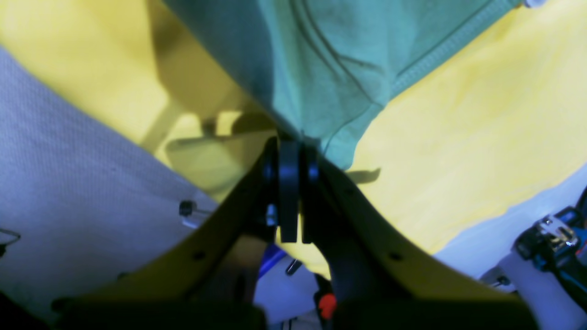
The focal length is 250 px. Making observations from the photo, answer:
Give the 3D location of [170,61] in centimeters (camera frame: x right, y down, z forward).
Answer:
(-5.2, -4.3, 10.5)

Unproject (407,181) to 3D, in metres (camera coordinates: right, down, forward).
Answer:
(0.082, 0.012, 0.183)

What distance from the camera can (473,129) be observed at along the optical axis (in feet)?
0.539

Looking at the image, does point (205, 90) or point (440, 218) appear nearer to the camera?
point (205, 90)

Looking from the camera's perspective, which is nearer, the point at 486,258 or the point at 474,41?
the point at 474,41

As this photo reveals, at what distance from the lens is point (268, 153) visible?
0.099 metres

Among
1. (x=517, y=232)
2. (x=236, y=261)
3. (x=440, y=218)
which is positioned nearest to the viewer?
(x=236, y=261)

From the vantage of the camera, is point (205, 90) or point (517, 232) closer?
point (205, 90)

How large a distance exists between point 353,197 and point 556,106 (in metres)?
0.191

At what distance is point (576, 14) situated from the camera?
0.415 ft

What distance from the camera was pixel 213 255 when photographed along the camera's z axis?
2.30 inches

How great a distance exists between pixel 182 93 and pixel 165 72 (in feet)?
0.036

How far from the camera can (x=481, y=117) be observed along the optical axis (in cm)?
15.8

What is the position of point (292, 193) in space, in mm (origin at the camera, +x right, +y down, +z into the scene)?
(-1, 10, 93)

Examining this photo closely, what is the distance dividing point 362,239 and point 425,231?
21.5 cm

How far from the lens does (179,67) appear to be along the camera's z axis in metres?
0.107

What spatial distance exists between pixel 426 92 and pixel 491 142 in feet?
0.274

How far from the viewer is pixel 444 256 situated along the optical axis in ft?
1.038

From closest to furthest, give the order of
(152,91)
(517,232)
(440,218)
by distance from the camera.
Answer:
(152,91) → (440,218) → (517,232)

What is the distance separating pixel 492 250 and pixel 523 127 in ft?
0.878

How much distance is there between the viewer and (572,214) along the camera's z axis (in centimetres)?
31.0

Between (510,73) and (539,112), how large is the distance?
55 millimetres

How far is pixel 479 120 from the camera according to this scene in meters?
0.160
